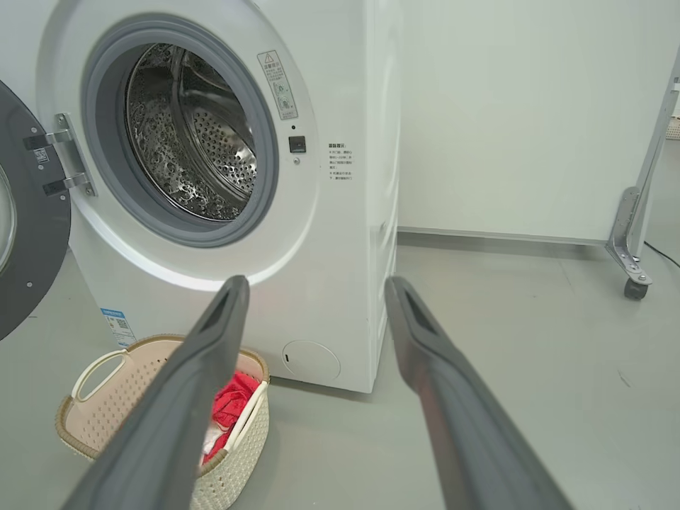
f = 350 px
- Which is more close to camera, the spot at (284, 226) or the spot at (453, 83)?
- The spot at (284, 226).
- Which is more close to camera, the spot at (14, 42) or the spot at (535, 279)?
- The spot at (14, 42).
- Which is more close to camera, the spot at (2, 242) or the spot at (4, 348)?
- The spot at (2, 242).
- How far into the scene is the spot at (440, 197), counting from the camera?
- 101.7 centimeters.
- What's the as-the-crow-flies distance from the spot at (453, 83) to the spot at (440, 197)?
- 29.6 centimeters.
